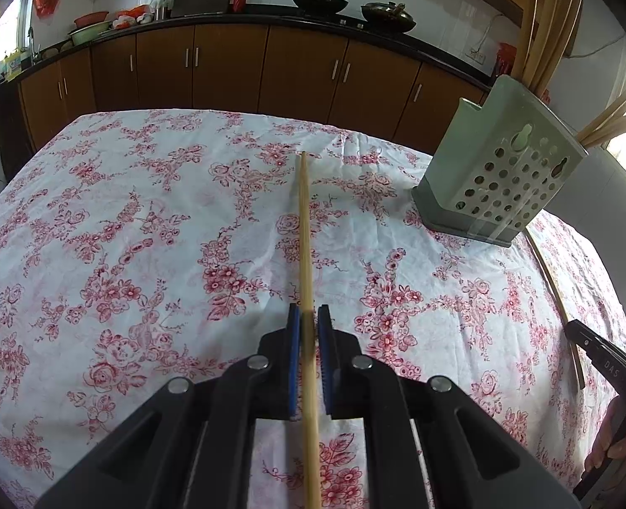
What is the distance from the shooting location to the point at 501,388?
0.121 m

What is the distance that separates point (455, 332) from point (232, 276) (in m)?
0.142

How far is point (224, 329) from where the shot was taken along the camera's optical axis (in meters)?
0.117

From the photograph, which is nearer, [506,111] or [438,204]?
[506,111]

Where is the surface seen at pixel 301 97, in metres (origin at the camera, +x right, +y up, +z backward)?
(-0.055, 0.792, -1.125)

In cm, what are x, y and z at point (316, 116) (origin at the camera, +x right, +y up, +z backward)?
(1.9, 72.2, -120.7)

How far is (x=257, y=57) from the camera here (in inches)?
37.41

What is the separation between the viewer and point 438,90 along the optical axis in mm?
1025

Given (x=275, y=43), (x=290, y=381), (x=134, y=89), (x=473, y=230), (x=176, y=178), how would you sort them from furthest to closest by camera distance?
(x=134, y=89), (x=275, y=43), (x=473, y=230), (x=176, y=178), (x=290, y=381)

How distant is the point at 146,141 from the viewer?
0.202 meters

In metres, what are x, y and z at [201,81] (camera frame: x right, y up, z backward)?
(-0.574, 0.897, -1.019)

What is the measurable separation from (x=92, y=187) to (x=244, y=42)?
120.2cm

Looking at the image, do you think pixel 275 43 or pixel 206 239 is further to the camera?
pixel 275 43

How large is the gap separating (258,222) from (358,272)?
7.2cm

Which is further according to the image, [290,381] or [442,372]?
[442,372]

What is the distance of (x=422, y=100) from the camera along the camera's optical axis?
108.4 cm

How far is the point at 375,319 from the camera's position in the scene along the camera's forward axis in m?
0.139

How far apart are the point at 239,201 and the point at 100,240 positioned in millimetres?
105

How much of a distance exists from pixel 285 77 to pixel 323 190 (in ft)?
3.857

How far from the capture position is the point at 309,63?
3.222ft

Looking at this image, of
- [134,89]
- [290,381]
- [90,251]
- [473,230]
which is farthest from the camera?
[134,89]

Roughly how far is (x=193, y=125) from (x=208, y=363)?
24.4 cm

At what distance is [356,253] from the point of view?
16.7 centimetres
